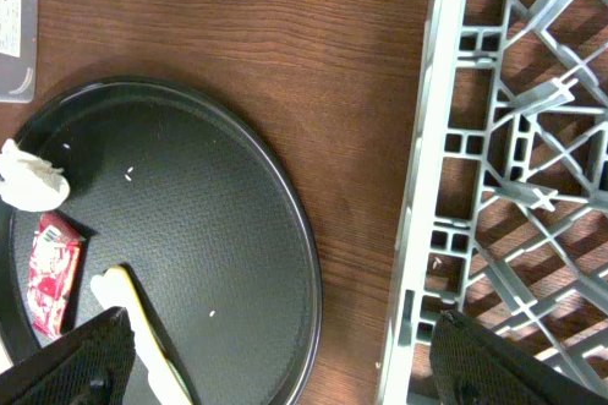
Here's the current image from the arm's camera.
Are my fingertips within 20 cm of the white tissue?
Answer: no
